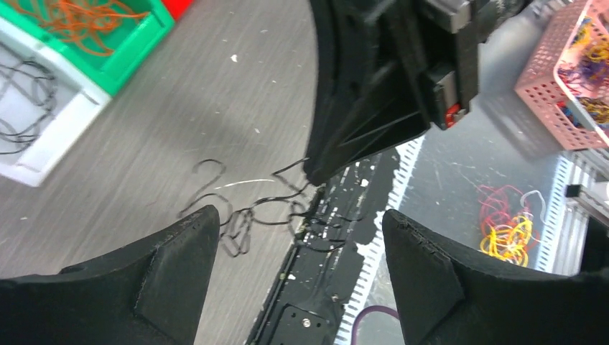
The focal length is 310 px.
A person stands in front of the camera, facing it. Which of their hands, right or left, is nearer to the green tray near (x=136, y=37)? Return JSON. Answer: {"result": "right"}
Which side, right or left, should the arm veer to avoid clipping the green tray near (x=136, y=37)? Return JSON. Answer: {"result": "right"}
